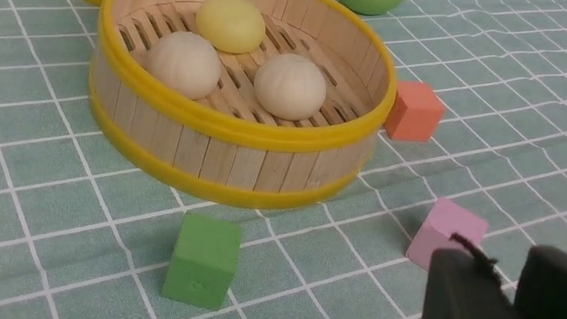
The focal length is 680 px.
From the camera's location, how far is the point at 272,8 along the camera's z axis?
0.584 metres

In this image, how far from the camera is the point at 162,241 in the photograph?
0.409 metres

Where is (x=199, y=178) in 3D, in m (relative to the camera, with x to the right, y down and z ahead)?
(-0.054, 0.012, 0.436)

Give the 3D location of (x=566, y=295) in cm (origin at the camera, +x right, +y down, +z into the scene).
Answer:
(4.0, 1.9, 10.3)

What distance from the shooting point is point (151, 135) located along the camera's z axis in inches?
16.91

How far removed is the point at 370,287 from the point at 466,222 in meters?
0.071

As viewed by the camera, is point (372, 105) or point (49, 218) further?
point (372, 105)

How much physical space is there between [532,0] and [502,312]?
0.867 m

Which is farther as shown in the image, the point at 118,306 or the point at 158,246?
the point at 158,246

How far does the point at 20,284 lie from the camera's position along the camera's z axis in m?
0.356

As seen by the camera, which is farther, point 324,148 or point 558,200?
point 558,200

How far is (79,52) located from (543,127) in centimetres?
41.7

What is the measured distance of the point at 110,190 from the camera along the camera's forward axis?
425 mm

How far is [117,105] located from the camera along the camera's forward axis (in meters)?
0.440

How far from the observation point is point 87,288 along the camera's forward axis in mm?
368

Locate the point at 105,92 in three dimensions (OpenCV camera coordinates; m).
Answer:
(-0.119, -0.045, 0.449)

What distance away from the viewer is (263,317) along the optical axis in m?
0.392

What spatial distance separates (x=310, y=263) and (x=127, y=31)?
21.9cm

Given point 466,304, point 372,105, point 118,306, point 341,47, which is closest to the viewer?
point 466,304

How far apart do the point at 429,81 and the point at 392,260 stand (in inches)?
9.72

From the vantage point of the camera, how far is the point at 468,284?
10.3 centimetres

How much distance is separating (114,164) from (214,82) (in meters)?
0.088

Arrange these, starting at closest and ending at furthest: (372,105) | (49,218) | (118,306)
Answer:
(118,306), (49,218), (372,105)
